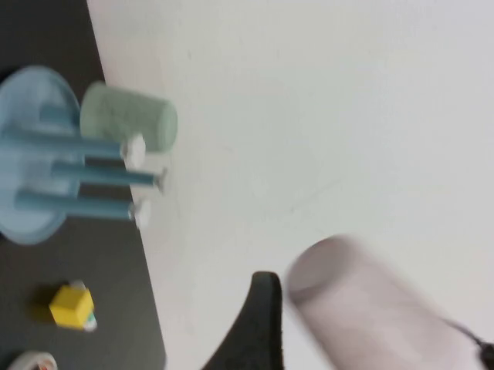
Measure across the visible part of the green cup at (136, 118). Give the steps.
Physical size: about 11.0 cm
Opposite edges: (82, 106), (177, 128)
Size in the image = sqrt((177 - 82)^2 + (128 - 106)^2) = 98 px
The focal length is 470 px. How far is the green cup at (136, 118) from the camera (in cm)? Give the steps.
Distance = focal length * physical size / size in the image = 470 * 11.0 / 98 = 52.8 cm
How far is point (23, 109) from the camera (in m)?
0.535
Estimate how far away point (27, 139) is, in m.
0.502
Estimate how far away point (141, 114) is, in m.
0.525
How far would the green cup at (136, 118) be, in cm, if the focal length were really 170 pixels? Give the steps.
Distance = focal length * physical size / size in the image = 170 * 11.0 / 98 = 19.1 cm
